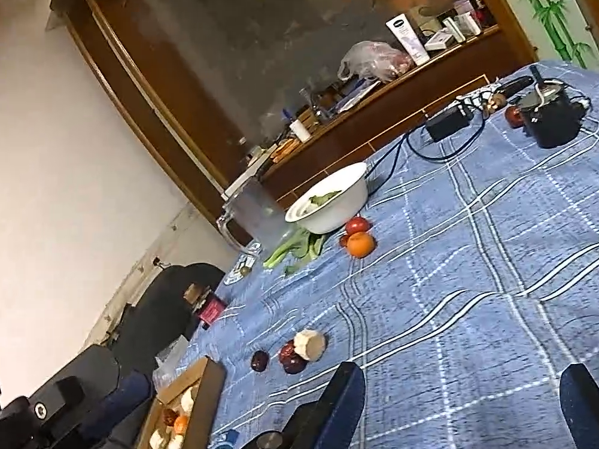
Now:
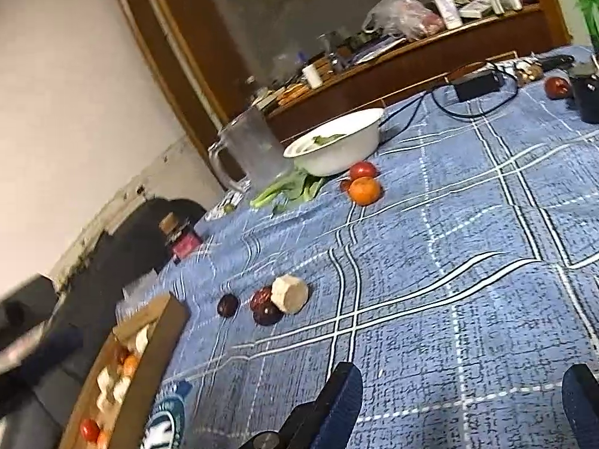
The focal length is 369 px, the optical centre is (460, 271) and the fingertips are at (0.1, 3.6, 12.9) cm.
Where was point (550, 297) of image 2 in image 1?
[505, 321]
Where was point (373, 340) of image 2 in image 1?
[379, 374]
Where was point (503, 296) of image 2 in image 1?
[472, 324]
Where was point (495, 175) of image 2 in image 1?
[465, 215]
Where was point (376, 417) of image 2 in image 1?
[386, 433]
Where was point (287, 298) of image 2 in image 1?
[308, 349]
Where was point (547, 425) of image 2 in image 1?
[508, 422]
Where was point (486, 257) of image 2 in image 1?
[456, 295]
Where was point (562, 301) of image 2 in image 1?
[513, 323]
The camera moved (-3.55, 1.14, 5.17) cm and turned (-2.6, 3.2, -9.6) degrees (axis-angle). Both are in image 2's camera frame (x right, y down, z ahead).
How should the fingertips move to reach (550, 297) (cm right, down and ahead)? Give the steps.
In image 1: (505, 321)
Lens distortion: small
With the camera's turn undone = (505, 321) rotated by (2.6, -3.2, 9.6) degrees = (477, 309)
Disparity in x = 477 - 550 = -73 px
Pixels from centre = 477 - 460 = 17 px
Depth = (focal length * move right - pixels from centre * move ahead) / disparity = (369 * (-3.55) - 17 * 5.17) / (-73) = (-1309.95 - 87.89) / (-73) = -1397.84 / (-73) = 19.1 cm
Right of the camera = (x - centre x) * depth / focal length = (550 - 460) * 19.1 / 369 = 4.7 cm
Down from the camera = (y - centre y) * depth / focal length = (297 - 271) * 19.1 / 369 = 1.3 cm
From the fingertips = (right, down, depth) - fingertips = (4.7, 1.3, 19.1) - (0.1, 3.6, 12.9) = (4.6, -2.3, 6.2) cm
Between the fingers? no
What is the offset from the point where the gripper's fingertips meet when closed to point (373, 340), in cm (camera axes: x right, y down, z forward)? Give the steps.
In image 1: (379, 374)
Lens distortion: small
With the camera's turn undone = (379, 374) rotated by (2.6, -3.2, 9.6) degrees = (343, 341)
Disparity in x = 343 - 373 = -30 px
Pixels from centre = 343 - 460 = -117 px
Depth = (focal length * move right - pixels from centre * move ahead) / disparity = (369 * (-3.55) - (-117) * 5.17) / (-30) = (-1309.95 - (-604.89)) / (-30) = -705.06 / (-30) = 23.5 cm
Right of the camera ≈ -5.8 cm
Down from the camera ≈ 4.6 cm
From the fingertips = (right, down, depth) - fingertips = (-5.8, 4.6, 23.5) - (0.1, 3.6, 12.9) = (-5.9, 1.0, 10.6) cm
Between the fingers? no
